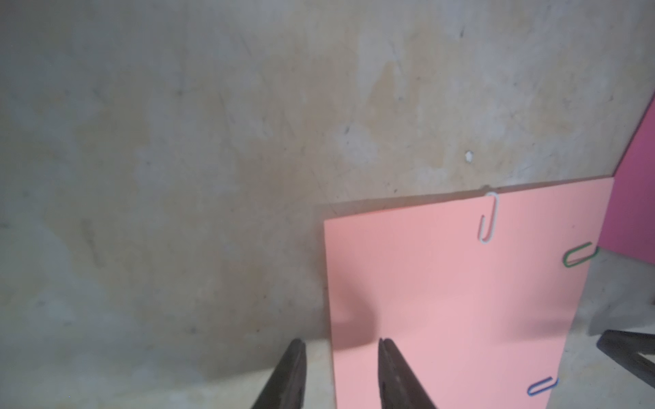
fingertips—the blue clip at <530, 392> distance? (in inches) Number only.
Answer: 5.7
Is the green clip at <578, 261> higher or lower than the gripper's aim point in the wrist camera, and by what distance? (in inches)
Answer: up 0.5
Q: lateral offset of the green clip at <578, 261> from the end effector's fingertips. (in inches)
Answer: right 5.1
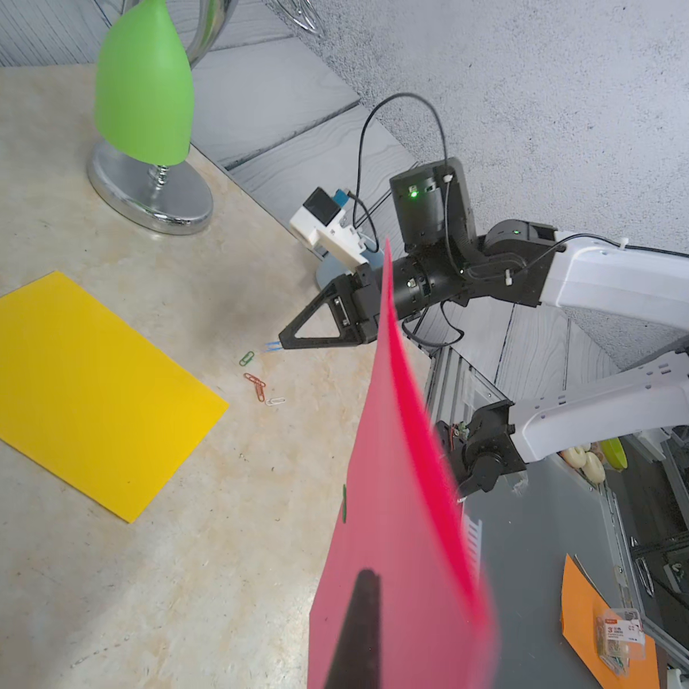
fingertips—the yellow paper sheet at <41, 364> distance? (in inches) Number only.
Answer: 14.9
